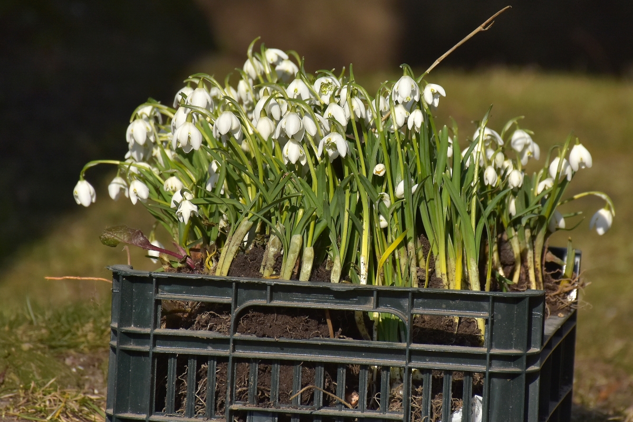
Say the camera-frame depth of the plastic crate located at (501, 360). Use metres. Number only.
0.756

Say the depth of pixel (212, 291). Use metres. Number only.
0.766

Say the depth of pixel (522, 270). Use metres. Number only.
0.968

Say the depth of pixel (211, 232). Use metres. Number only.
0.882

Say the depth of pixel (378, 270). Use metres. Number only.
0.828

